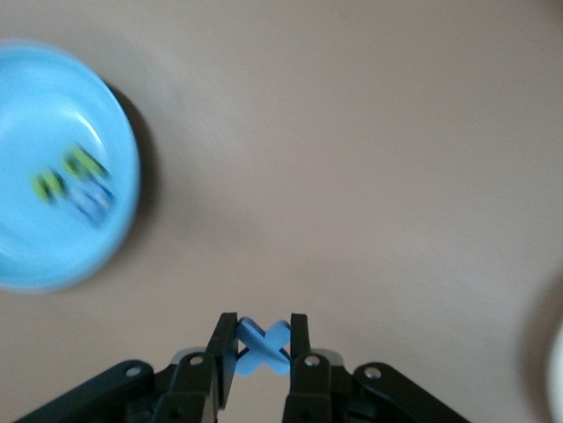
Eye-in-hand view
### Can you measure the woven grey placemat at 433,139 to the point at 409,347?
I can't find the woven grey placemat in this picture.

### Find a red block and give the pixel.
There isn't a red block in this view.

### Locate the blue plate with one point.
28,237

